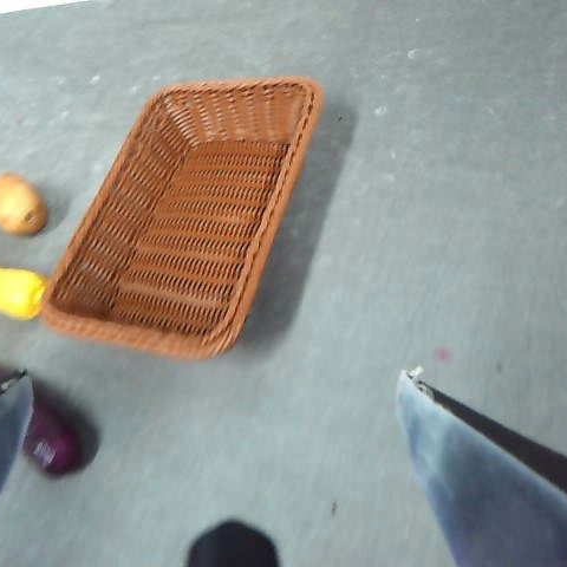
The separation between the fingertips and the basket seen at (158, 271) measures 0.381 m.
